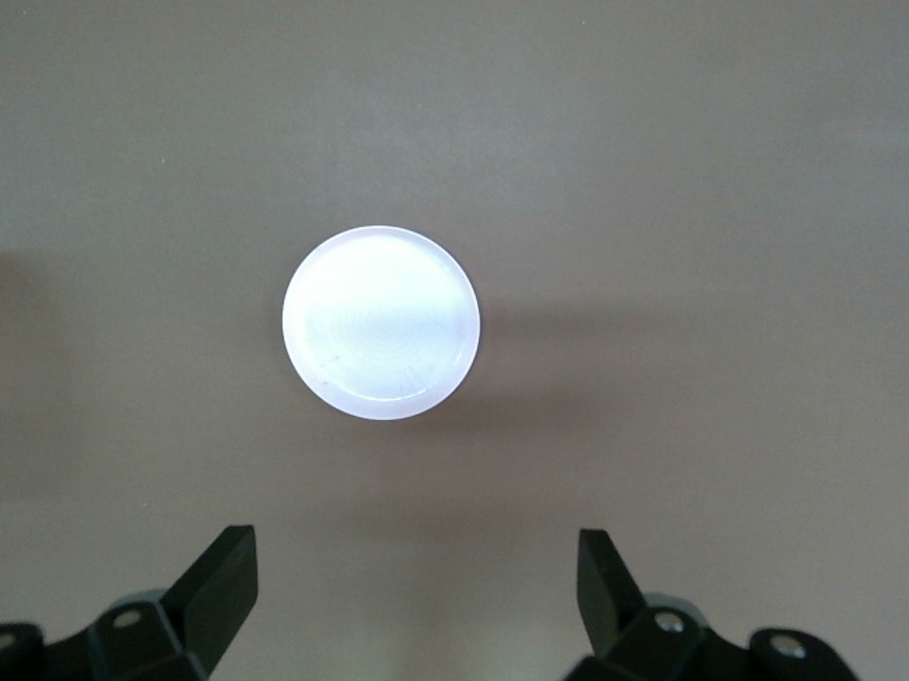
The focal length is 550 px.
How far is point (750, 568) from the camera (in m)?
0.583
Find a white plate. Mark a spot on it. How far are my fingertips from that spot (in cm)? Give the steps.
Where the fingertips would meet: pixel (421, 542), depth ≈ 16.4 cm
White plate: pixel (379, 304), depth ≈ 52.9 cm
Forward = object depth - fingertip depth = 52.9 - 16.4 = 36.5 cm
Right of the fingertips ≈ -6.4 cm
Down from the fingertips ≈ -9.7 cm
Straight-line distance = sqrt(forward^2 + right^2 + down^2) = sqrt(36.5^2 + (-6.4)^2 + (-9.7)^2) = 38.3 cm
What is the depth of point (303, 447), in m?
0.559
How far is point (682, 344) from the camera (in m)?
0.537
